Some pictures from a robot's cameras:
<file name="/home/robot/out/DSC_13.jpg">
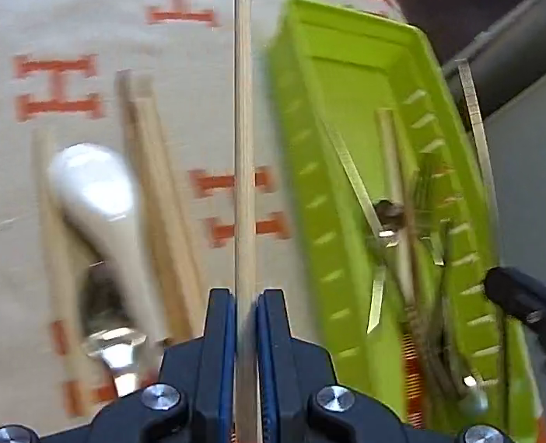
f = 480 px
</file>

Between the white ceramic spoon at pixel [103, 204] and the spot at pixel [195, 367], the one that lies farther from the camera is the white ceramic spoon at pixel [103, 204].
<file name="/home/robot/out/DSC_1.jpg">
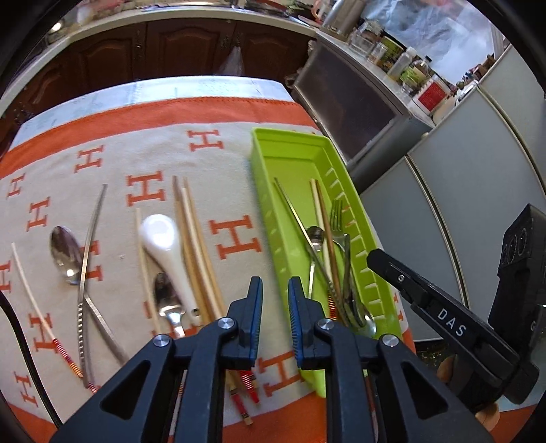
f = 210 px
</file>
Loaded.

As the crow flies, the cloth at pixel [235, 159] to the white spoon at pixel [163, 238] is 14.6 centimetres.
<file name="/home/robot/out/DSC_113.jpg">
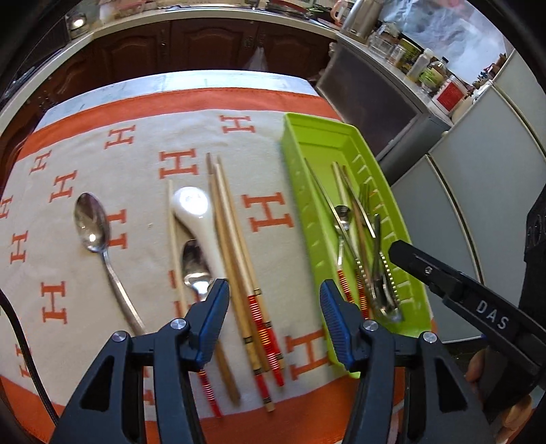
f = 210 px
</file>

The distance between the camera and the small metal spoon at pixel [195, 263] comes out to 18.0 centimetres.
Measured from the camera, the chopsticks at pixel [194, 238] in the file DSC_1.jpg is 20.5 centimetres away.
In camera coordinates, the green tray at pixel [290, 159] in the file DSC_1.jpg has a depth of 30.0 centimetres.
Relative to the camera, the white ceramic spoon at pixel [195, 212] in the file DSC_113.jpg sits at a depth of 18.7 centimetres.
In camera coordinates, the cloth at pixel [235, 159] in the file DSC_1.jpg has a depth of 27.0 centimetres.
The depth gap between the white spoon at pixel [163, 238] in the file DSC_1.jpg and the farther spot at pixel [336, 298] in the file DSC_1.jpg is 4.0 centimetres.
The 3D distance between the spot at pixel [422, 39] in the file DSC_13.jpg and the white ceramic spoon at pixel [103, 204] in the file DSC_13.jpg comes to 25.9 centimetres.
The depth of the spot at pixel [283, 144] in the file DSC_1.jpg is 27.4 centimetres.
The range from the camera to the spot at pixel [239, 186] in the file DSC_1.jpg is 25.4 centimetres.
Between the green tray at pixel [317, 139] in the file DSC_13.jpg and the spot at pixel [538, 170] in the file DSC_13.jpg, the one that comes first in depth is the green tray at pixel [317, 139] in the file DSC_13.jpg.
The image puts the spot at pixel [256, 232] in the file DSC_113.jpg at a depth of 21.6 centimetres.
